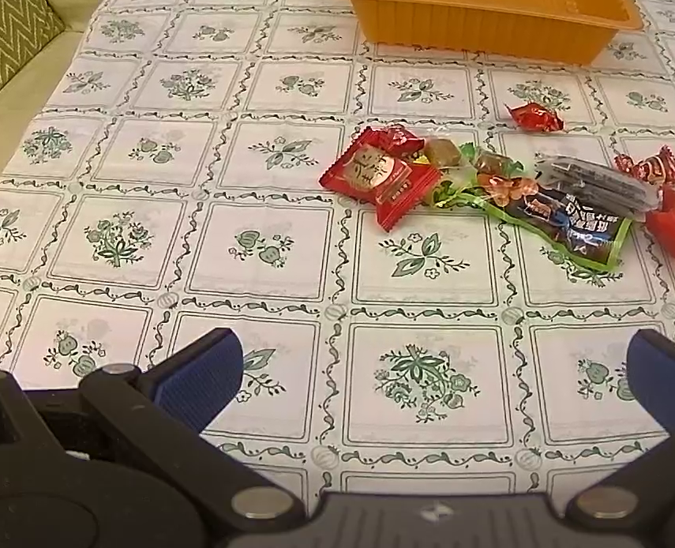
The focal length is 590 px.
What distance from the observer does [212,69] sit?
48.9 centimetres

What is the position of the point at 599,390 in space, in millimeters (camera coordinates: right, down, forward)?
(137, 66, 290)

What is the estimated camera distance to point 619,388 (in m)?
0.290

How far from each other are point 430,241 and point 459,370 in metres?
0.091

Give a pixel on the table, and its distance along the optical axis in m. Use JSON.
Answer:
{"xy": [135, 244], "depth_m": 0.369}

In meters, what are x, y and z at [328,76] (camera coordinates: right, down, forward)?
(-0.010, -0.165, 0.476)

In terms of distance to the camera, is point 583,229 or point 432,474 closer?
point 432,474

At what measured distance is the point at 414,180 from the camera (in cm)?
36.2

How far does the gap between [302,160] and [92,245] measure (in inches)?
6.25

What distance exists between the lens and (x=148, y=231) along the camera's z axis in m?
0.376

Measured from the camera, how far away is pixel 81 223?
38.2 centimetres

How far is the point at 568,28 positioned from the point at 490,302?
266 mm

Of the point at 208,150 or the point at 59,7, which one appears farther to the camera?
the point at 59,7

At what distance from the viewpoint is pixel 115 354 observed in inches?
12.65

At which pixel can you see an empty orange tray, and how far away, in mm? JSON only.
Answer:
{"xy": [492, 19], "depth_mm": 446}

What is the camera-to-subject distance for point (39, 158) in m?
0.423

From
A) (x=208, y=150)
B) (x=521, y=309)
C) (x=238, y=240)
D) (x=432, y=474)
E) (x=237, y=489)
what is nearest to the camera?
(x=237, y=489)

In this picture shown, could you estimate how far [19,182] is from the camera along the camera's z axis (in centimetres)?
40.7

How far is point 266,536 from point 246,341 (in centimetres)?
26.7
